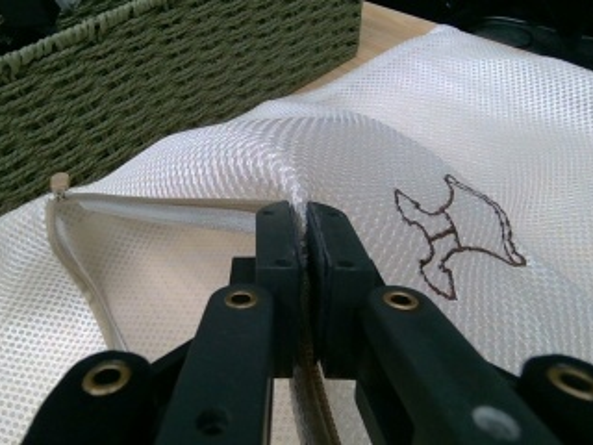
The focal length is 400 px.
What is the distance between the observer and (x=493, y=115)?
0.307 metres

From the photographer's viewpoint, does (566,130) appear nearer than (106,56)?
No

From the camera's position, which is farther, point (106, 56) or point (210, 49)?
point (210, 49)

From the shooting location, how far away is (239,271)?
9.5 centimetres

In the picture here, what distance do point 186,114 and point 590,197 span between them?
26.7 cm

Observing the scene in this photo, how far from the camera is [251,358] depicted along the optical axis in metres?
0.060

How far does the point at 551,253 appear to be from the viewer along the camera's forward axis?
23.9cm

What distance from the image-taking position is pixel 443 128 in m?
0.306

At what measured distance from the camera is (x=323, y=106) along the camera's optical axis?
32.1 cm

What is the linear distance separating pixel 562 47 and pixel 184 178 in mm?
1817

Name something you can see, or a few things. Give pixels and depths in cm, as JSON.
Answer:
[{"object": "bag", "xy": [517, 139], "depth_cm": 29.2}, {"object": "basket", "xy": [102, 91], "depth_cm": 23.1}]

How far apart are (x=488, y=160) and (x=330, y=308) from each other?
0.242 meters

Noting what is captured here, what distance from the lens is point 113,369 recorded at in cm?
6.0

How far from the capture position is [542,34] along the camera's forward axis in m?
1.605

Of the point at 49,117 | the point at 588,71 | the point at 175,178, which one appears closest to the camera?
the point at 175,178

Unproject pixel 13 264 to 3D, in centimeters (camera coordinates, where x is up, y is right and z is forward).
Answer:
(-2.3, -15.7, 21.0)

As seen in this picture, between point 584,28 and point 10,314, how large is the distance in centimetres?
198.6

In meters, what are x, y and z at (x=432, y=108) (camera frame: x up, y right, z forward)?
(0.088, 0.104, 0.319)
